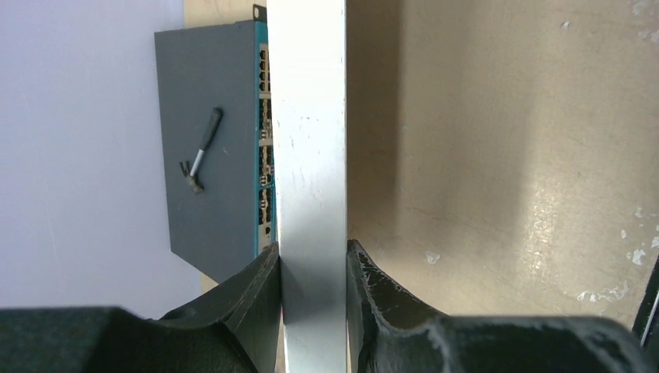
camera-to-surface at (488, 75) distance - 313mm.
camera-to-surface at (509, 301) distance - 339mm.
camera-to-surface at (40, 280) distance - 555mm.
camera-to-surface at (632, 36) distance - 248mm.
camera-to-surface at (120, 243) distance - 641mm.
